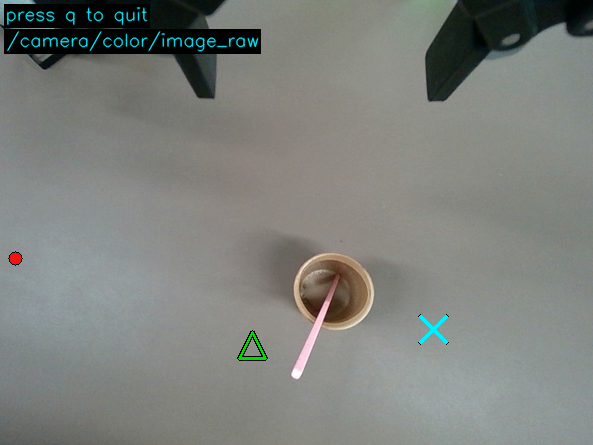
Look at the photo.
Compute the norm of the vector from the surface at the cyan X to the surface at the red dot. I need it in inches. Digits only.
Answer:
23.3
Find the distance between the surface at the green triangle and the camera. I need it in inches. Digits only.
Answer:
18.9
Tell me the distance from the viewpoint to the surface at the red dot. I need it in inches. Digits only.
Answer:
19.8
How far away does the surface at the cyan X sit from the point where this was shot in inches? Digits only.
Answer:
19.2
